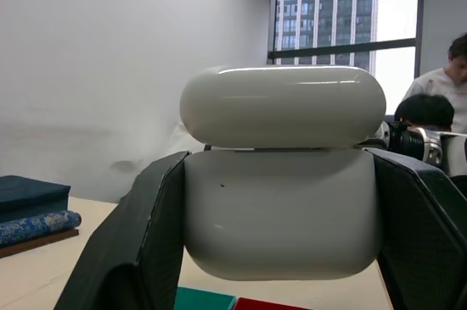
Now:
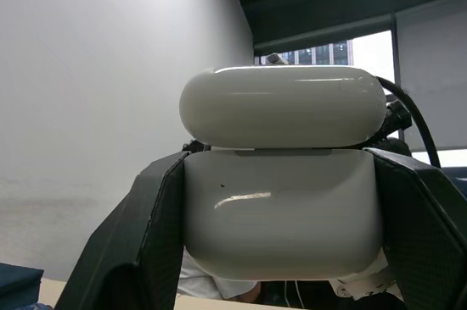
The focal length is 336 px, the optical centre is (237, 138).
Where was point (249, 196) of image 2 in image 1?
moved
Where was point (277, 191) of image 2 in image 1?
moved
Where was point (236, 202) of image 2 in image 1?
moved
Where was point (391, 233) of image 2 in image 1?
on the gripper
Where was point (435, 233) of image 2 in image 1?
on the gripper
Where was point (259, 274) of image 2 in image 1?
on the gripper
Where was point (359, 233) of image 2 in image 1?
on the gripper
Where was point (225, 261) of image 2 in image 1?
on the gripper
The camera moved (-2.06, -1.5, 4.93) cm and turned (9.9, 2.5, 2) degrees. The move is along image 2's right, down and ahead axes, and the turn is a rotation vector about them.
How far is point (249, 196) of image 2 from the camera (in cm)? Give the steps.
Same point in image 1: it moved, so can't triangulate
Estimated depth ≈ 8.5 cm
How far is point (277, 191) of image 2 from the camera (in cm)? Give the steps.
Same point in image 1: it moved, so can't triangulate
Estimated depth ≈ 8.6 cm
